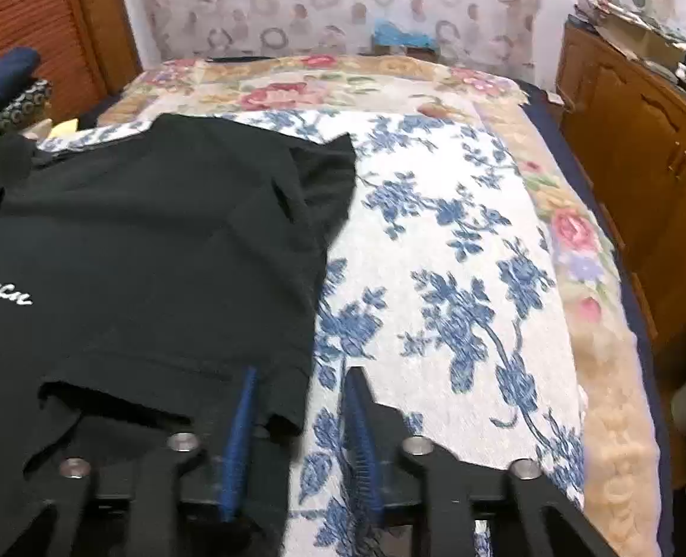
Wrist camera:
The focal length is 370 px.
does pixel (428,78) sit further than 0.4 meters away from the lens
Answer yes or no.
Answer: yes
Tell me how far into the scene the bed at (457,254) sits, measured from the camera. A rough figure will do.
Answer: Looks like 0.18 meters.
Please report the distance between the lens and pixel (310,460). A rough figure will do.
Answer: About 0.12 meters.
